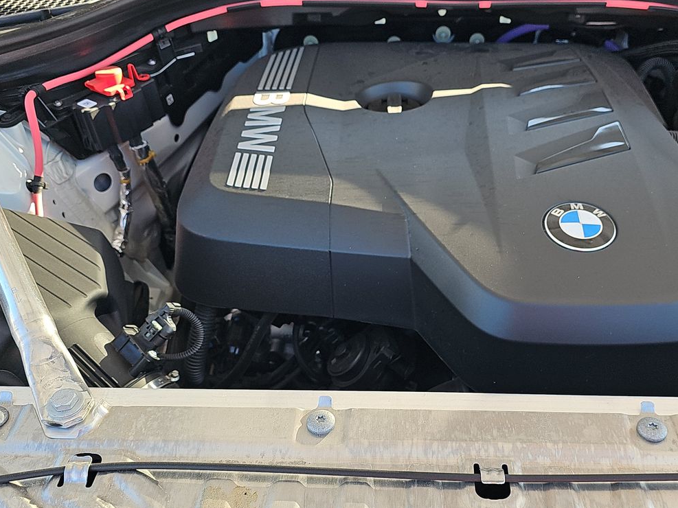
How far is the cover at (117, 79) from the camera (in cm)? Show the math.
Opposite edges: (86, 80), (148, 80)
True size ~ 7.1 cm
Size in pixels = 148 - 86 = 62 px
Focal length ~ 730 px
Depth = focal length * true size / size in pixels = 730 * 7.1 / 62 = 83.6 cm
